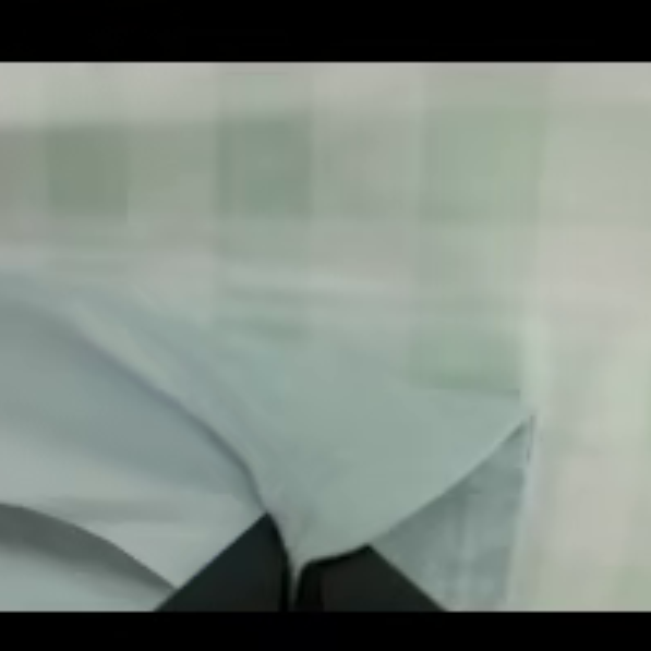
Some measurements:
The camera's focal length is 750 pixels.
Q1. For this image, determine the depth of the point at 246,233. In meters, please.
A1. The depth is 0.281 m.

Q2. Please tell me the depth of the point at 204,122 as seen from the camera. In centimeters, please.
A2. Around 28.3 cm.

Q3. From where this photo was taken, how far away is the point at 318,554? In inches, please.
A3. Approximately 6.4 in.

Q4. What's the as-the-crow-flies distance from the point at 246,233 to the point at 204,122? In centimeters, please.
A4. Estimated: 4.4 cm.

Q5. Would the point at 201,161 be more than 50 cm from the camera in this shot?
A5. Nope.

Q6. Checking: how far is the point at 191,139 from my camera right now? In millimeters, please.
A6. It's about 284 mm away.

